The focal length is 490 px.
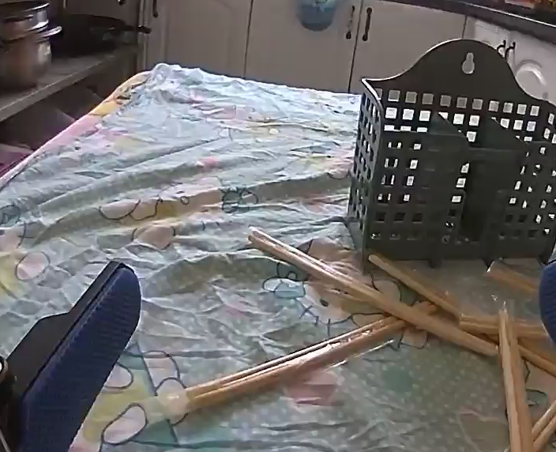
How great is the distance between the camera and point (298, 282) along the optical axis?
32.9 centimetres

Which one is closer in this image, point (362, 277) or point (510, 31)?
point (362, 277)

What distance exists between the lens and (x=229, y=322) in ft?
0.950

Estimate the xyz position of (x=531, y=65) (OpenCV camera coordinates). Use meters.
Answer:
(0.681, -0.413, 1.129)

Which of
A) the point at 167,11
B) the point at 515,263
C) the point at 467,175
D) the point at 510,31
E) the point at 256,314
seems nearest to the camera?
the point at 256,314

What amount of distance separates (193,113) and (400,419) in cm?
48.7

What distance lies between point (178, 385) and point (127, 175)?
0.247 m

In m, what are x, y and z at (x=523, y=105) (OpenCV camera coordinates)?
(0.214, -0.100, 0.377)

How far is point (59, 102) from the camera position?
1383 mm

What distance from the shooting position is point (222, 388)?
23.8 centimetres

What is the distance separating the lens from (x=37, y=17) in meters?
1.035

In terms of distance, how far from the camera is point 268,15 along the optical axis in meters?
1.690

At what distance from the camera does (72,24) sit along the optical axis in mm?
1517

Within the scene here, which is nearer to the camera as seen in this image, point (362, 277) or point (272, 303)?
point (272, 303)

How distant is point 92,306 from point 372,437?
0.174m

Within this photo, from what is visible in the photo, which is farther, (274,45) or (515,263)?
(274,45)

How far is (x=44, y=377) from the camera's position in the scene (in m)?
0.074

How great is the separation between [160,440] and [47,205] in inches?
9.38

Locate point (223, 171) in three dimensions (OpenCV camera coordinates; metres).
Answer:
(-0.054, -0.053, 0.472)

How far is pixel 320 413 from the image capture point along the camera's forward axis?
0.768 ft

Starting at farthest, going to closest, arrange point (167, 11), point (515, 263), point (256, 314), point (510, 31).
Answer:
point (167, 11) > point (510, 31) > point (515, 263) > point (256, 314)

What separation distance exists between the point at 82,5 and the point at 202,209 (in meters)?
1.714

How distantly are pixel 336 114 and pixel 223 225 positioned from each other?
0.343 metres
